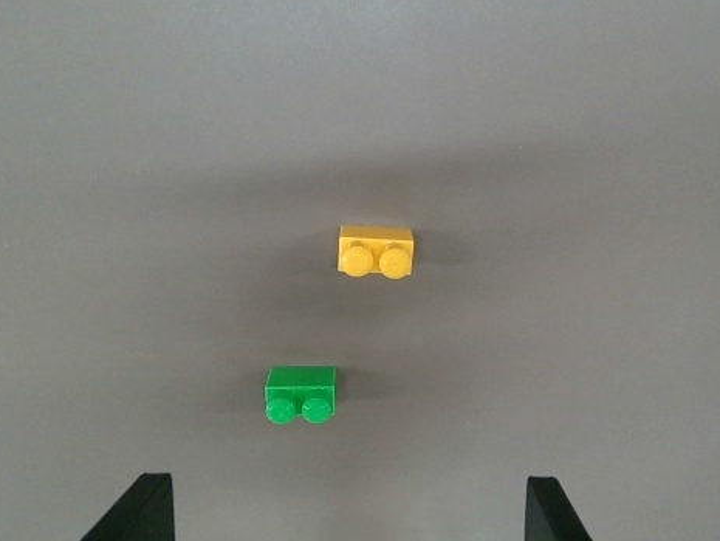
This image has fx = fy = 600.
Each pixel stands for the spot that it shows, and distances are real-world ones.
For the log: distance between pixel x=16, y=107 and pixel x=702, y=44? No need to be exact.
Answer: 57 centimetres
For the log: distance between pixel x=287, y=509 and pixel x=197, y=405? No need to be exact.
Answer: 15 centimetres
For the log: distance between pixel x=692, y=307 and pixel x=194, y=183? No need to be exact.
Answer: 48 centimetres
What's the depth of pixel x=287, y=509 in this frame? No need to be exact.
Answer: 64 centimetres
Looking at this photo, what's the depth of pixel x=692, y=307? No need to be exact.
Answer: 57 centimetres
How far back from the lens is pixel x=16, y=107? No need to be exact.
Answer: 50 centimetres
